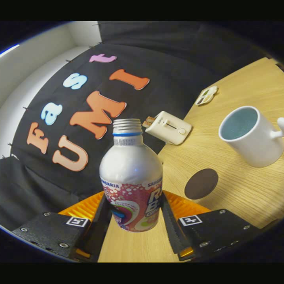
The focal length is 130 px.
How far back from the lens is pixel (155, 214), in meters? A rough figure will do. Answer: 0.12 m or so.
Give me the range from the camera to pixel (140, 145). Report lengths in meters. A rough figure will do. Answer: Around 0.11 m.
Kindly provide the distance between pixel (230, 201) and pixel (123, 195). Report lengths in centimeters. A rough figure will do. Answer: Looks like 17 cm.
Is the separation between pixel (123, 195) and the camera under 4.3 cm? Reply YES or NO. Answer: NO
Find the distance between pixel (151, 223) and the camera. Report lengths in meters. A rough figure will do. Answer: Pixel (151, 223) sits about 0.12 m away.
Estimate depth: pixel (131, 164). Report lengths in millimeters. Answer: Estimated at 100 mm.
